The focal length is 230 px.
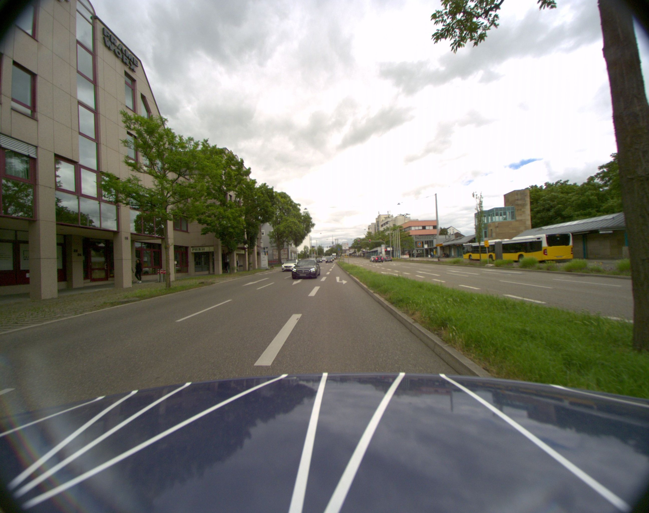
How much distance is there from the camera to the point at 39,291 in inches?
394

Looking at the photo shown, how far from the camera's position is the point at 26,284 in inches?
478

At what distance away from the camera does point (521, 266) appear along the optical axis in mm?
19712

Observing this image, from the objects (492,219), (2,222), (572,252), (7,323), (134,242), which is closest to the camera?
(7,323)

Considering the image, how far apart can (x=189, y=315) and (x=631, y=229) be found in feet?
30.6

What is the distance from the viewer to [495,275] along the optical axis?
54.2ft

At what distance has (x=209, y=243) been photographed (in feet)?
82.0

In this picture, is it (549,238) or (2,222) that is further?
(549,238)

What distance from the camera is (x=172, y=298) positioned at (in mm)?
10471

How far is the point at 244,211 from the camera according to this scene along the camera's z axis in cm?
2102

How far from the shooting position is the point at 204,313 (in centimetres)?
738

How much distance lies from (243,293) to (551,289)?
14025 mm

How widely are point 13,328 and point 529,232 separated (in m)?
50.3

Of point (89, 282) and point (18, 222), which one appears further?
point (89, 282)

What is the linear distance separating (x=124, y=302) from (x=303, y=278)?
1111cm

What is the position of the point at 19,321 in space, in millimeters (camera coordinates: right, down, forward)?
(-9087, 1855, 6765)

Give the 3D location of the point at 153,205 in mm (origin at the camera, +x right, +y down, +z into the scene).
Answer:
(-8332, -2592, 11026)

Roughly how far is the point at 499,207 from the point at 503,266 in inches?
995

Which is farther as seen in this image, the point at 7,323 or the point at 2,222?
the point at 2,222

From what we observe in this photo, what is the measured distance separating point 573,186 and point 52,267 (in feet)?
279

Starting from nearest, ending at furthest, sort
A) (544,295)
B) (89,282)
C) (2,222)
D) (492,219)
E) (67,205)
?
(544,295) < (2,222) < (67,205) < (89,282) < (492,219)

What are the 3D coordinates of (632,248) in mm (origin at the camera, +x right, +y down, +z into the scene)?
(3601, -121, 2679)

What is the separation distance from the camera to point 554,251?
76.2ft
